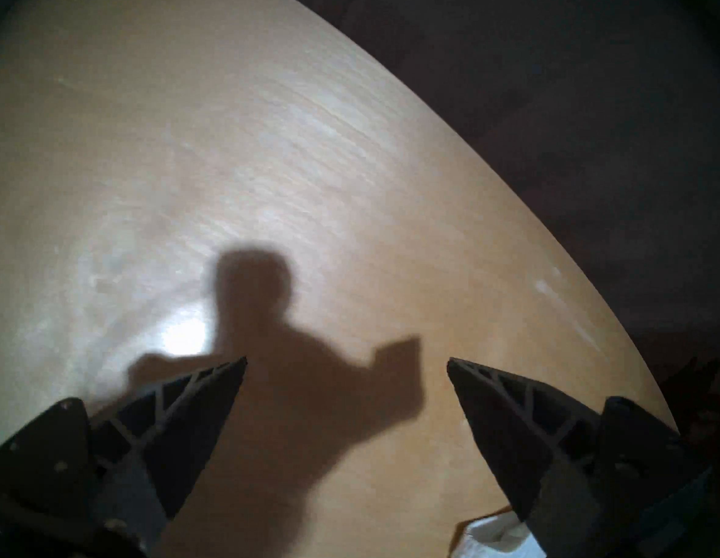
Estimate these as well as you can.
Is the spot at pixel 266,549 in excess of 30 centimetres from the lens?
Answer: no
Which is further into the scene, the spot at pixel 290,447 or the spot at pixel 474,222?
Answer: the spot at pixel 474,222
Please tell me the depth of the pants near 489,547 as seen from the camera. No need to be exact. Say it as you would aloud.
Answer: fifteen centimetres
